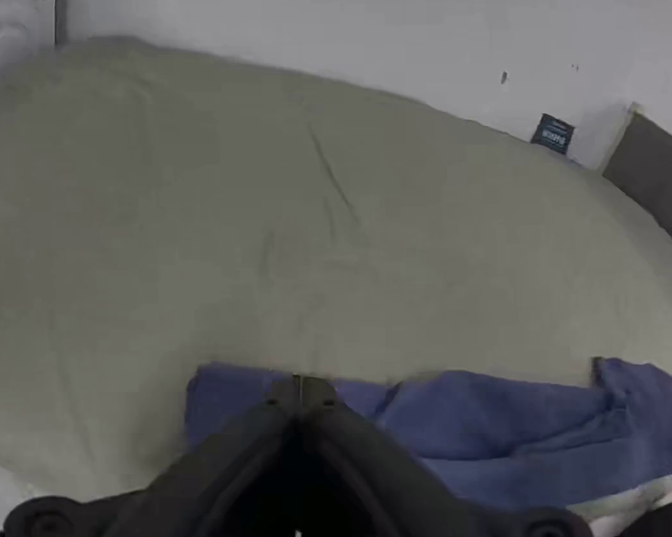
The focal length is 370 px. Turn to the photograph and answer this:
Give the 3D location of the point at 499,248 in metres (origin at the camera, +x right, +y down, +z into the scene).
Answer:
(0.254, -0.027, 0.534)

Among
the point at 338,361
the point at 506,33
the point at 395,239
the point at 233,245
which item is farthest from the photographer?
the point at 506,33

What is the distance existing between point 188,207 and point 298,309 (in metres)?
0.185

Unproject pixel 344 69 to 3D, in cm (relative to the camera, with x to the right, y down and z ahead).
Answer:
(3.7, -64.5, 107.1)

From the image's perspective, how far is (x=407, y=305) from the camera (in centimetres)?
38.9

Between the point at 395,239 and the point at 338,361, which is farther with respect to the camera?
the point at 395,239

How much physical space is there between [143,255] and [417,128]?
74.3 cm

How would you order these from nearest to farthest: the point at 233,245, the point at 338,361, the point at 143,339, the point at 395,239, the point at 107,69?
the point at 143,339 → the point at 338,361 → the point at 233,245 → the point at 395,239 → the point at 107,69

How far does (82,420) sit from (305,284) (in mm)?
239

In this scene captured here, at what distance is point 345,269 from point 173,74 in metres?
0.667

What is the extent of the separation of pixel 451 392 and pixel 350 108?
2.367 feet

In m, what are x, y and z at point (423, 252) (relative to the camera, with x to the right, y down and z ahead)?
(0.114, -0.020, 0.466)

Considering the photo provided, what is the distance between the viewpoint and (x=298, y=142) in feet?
1.945

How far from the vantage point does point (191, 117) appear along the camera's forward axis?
0.564 metres

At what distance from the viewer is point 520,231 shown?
0.600 metres

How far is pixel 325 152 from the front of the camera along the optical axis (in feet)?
1.949

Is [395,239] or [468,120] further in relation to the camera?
[468,120]

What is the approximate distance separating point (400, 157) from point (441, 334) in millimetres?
414

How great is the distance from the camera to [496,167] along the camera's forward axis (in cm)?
80.9

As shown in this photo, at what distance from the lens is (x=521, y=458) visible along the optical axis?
0.891 ft

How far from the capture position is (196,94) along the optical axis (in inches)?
25.53

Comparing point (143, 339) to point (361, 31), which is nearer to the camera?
point (143, 339)

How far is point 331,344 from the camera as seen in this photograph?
1.069ft
